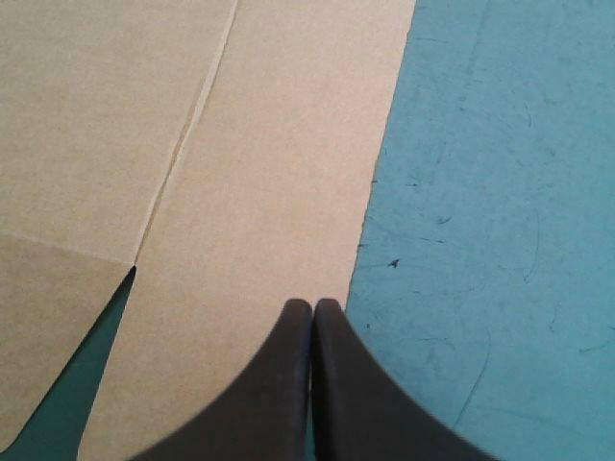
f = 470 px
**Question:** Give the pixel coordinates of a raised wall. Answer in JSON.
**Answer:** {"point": null}

**Question:** Estimate depth: point (x=553, y=338). I need it in centimeters. Answer in JSON.
**Answer:** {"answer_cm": 22.0}

**Question:** how far away is the wedge-shaped cut from the camera in this shot
I need it in centimeters. Answer in JSON.
**Answer:** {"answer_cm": 22.3}

